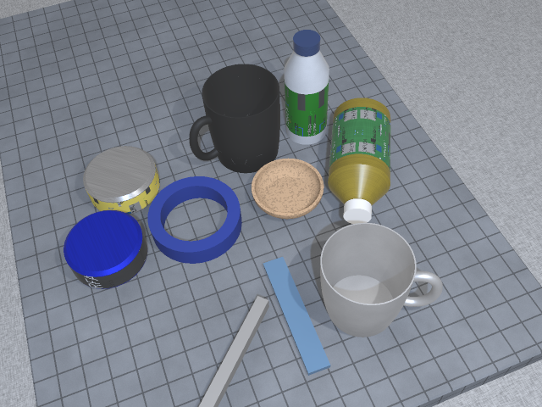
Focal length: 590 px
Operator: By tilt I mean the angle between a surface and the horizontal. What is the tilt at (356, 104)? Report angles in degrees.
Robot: 13
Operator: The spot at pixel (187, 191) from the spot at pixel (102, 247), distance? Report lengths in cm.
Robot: 12
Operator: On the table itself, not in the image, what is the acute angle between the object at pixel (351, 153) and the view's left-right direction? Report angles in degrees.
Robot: 83
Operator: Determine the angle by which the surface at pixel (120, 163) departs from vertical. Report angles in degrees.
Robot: 90
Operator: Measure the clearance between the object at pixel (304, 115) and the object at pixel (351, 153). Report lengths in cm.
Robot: 1
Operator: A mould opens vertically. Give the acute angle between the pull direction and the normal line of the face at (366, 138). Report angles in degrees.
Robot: 7
